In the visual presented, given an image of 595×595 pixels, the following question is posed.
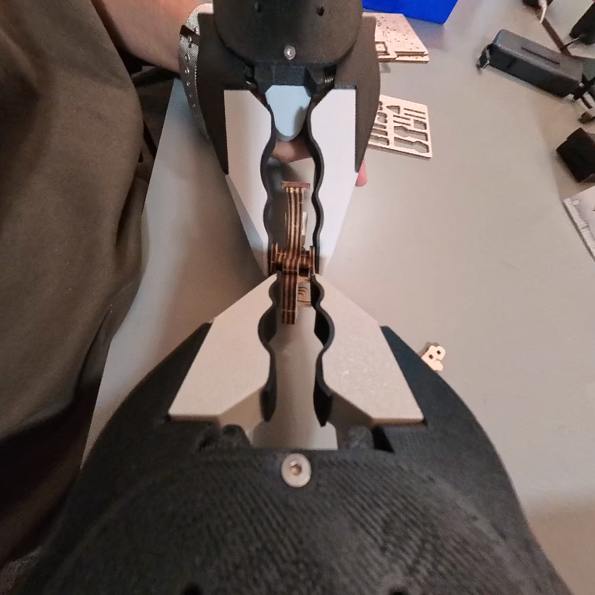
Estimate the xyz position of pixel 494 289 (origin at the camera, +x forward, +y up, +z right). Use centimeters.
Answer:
(22.6, 0.7, 17.8)

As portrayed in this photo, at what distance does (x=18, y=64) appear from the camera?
0.439 ft

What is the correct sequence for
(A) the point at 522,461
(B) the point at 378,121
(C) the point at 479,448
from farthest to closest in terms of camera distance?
(B) the point at 378,121, (A) the point at 522,461, (C) the point at 479,448

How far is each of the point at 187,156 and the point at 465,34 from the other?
19.24 inches

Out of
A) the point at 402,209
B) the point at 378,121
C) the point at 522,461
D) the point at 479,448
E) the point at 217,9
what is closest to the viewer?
the point at 479,448

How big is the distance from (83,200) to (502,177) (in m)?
0.39

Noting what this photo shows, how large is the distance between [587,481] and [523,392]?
0.07 meters

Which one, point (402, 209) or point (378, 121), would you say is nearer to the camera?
point (402, 209)

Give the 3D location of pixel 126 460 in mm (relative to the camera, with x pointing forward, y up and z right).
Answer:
(55, -36, -37)

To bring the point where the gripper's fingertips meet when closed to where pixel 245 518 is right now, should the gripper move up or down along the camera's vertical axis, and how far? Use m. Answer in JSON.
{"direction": "down", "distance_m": 0.053}

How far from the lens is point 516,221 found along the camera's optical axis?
260 millimetres

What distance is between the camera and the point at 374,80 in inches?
5.21

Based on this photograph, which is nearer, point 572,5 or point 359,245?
point 359,245

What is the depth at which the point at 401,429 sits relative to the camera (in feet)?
0.20

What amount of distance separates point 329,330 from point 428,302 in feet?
0.51

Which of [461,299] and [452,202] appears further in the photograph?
[452,202]

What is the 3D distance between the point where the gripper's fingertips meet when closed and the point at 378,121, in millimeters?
247

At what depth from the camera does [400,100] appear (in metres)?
0.30

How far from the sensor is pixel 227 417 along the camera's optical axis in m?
0.06

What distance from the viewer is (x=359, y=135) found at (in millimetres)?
138

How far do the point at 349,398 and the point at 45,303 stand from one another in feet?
0.57

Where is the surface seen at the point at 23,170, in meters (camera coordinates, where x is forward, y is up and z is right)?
(0.136, 0.069, -0.149)

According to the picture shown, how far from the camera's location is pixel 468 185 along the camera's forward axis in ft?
0.89

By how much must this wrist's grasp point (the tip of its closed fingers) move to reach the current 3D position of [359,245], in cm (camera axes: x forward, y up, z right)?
(7.2, 3.2, 5.6)

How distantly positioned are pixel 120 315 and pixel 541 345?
0.33 metres

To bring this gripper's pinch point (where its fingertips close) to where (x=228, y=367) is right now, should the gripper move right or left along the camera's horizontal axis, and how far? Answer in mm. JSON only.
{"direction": "left", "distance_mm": 21}

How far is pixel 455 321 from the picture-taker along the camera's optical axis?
0.687 ft
